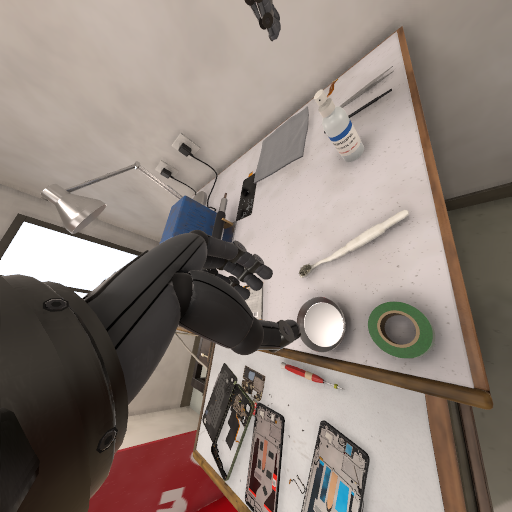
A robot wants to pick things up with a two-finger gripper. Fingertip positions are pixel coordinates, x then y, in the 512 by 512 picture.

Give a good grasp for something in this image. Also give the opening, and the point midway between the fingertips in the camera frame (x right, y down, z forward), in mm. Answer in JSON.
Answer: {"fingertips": [[313, 125], [345, 95]], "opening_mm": 56, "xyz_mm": [114, -228, 307]}

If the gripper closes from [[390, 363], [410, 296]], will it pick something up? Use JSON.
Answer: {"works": true}

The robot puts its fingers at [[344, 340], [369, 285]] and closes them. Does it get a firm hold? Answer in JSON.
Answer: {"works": false, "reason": "misses"}

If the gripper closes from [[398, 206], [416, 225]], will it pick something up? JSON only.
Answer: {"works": false, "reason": "off_balance"}

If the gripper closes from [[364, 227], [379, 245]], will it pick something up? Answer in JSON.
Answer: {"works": true}

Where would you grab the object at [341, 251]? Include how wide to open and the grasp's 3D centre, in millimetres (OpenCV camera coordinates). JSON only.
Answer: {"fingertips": [[342, 242], [350, 259]], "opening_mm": 35, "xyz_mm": [148, -9, 319]}

